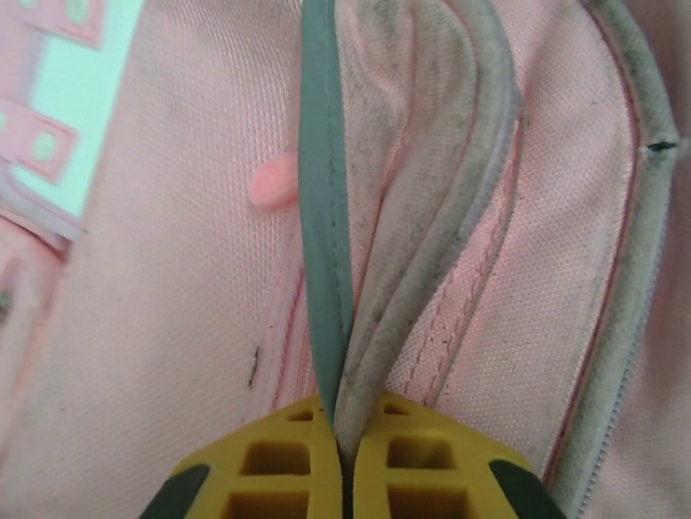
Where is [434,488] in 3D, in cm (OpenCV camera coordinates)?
(1.3, 3.1, 5.7)

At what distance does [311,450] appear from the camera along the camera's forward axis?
6.9 cm

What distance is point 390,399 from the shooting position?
0.276ft

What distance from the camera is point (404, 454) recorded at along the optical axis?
0.236 feet

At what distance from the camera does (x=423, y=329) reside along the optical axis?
104 millimetres

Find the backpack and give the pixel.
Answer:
(162, 324)

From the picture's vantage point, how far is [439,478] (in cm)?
5.8

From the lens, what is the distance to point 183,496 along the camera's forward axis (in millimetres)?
56

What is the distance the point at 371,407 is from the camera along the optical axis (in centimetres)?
8.0

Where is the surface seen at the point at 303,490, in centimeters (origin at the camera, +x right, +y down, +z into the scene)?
(-0.5, 3.2, 5.8)

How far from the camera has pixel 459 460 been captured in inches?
2.46
